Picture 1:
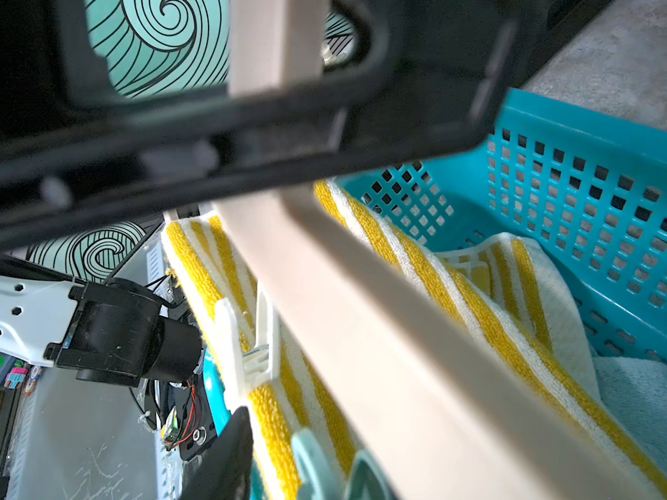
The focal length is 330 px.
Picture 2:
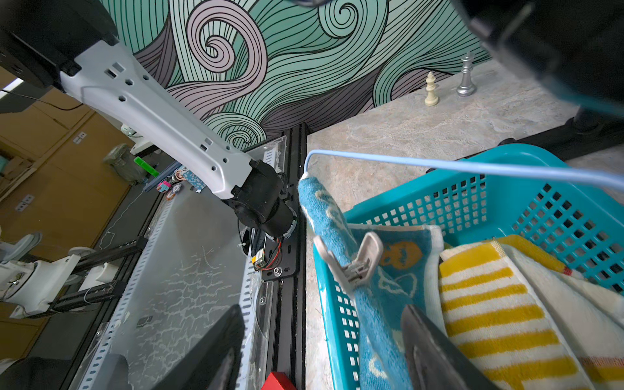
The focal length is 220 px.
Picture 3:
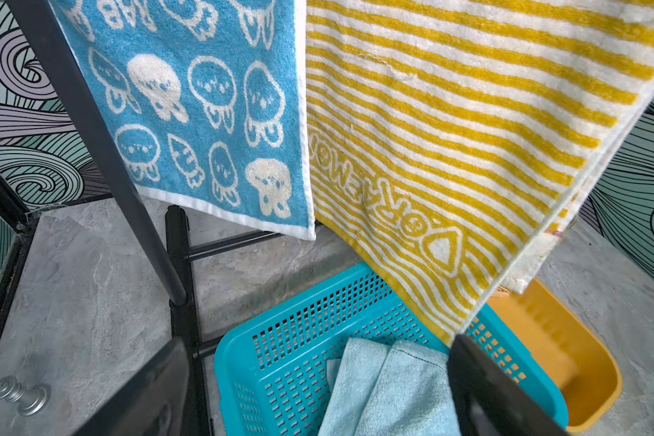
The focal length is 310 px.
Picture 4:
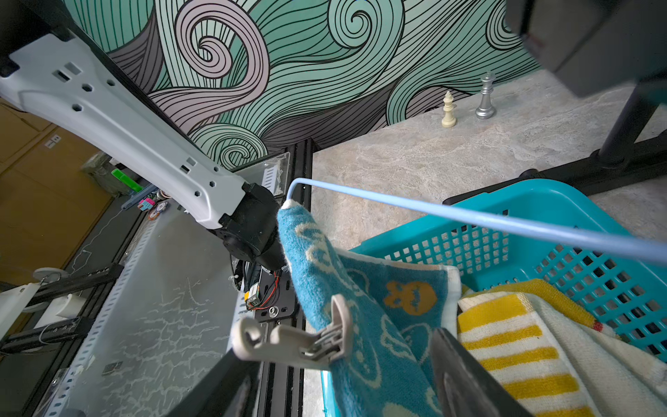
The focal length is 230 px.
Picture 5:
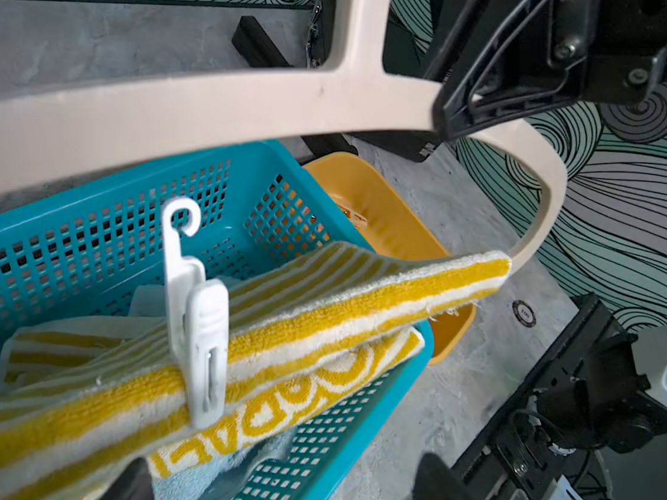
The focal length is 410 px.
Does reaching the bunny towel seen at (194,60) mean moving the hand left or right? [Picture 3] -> Left.
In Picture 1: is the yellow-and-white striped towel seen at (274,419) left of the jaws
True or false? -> True.
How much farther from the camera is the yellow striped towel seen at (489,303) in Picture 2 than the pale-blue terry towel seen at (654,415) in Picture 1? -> 1.0in.
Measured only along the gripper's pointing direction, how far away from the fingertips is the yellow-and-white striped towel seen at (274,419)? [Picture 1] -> 0.4in.
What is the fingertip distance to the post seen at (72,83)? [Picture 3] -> 10.4in.
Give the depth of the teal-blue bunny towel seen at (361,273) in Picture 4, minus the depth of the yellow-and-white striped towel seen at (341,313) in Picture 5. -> 3.0in.
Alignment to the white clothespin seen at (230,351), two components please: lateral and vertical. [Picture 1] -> Left 1.1in / up 0.3in.
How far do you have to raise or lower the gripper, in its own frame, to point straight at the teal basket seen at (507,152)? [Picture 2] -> Up 0.7in.
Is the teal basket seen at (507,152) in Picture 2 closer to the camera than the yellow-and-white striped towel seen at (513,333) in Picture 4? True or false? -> False.
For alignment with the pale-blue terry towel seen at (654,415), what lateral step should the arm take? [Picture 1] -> Right 6.5in.
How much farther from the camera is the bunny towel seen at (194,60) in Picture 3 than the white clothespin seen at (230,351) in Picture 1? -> 5.6in.
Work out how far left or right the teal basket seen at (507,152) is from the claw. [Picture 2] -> Right 8.0in.
